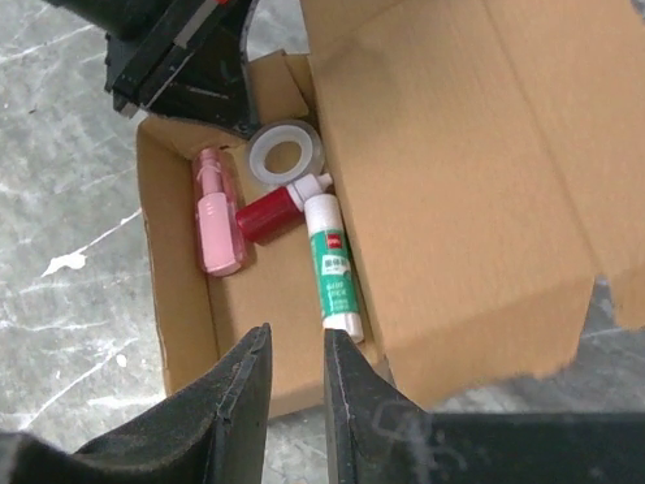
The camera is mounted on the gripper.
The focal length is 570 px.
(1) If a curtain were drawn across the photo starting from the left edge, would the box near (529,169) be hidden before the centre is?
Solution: no
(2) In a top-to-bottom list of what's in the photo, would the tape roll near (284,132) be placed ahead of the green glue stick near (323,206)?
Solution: yes
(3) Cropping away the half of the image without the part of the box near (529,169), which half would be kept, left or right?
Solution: right
